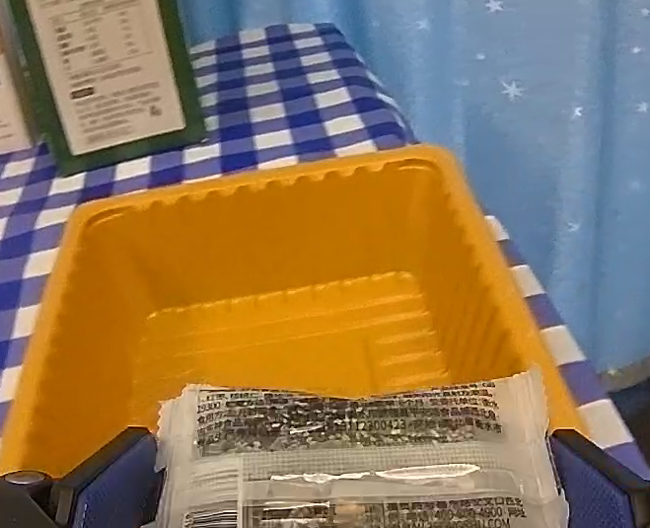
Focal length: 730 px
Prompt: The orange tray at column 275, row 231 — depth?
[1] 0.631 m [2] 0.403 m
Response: [2] 0.403 m

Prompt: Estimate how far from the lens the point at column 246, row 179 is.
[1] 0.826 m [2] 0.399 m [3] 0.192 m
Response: [2] 0.399 m

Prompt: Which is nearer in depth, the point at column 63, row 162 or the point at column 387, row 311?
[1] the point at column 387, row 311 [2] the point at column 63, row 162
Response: [1] the point at column 387, row 311

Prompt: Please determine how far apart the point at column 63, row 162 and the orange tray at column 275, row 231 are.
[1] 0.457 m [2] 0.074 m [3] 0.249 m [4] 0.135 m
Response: [3] 0.249 m

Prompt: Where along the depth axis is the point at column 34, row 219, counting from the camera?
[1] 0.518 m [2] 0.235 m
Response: [1] 0.518 m

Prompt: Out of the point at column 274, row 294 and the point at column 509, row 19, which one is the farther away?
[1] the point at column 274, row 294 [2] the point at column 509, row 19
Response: [2] the point at column 509, row 19

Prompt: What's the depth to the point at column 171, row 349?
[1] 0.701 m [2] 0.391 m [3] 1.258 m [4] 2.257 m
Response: [2] 0.391 m

